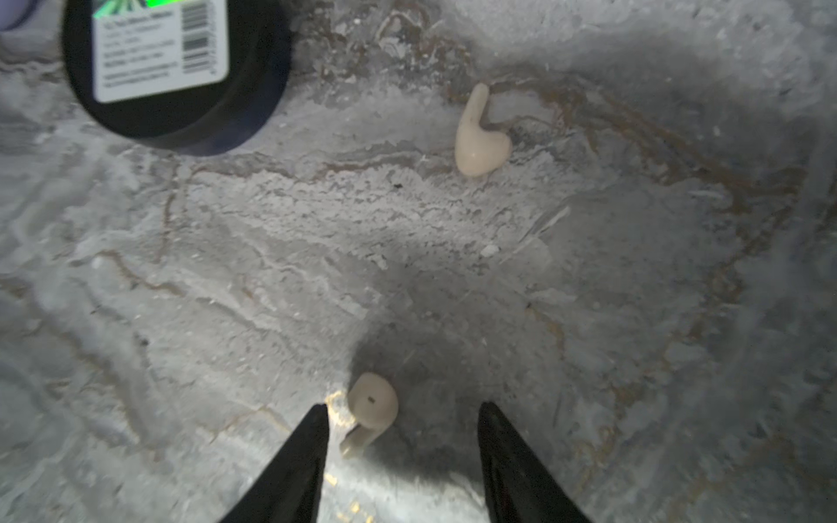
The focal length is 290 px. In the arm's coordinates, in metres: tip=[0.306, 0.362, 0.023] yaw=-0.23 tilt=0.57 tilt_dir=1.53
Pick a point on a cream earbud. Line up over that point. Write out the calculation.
Cream earbud: at (373, 400)
Spot straight below the gripper: (411, 407)
Error right in the picture: about -0.012 m
Error up in the picture: about 0.004 m
Picture right, in the arm's axes = (cos(yaw), sin(yaw)) = (cos(-0.23), sin(-0.23)) = (0.974, -0.228)
Picture up, in the arm's axes = (-sin(yaw), cos(yaw)) = (0.228, 0.974)
Move = error right * picture right + error up * picture up = -0.012 * (0.974, -0.228) + 0.004 * (0.228, 0.974) = (-0.011, 0.007) m
New position = tip + move = (0.306, 0.362) + (-0.011, 0.007) = (0.295, 0.369) m
Distance to move = sqrt((-0.011)^2 + 0.007^2) = 0.013 m
Lined up to begin with (within 0.02 m)? 0.013 < 0.02, so yes
